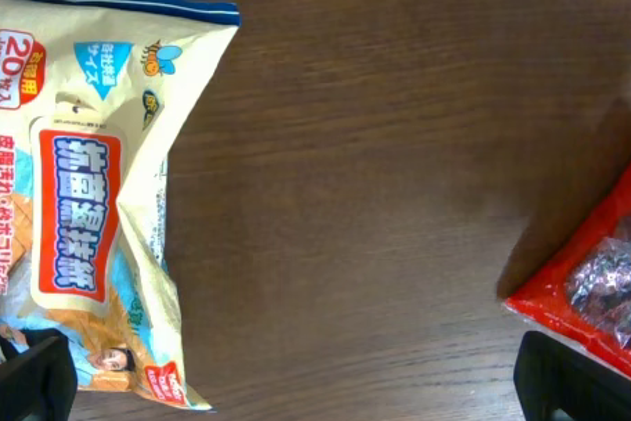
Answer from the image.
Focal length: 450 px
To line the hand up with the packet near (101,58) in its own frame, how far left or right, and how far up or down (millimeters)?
Left: 92 mm / up: 40 mm.
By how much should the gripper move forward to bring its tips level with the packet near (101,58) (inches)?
About 5.7 in.
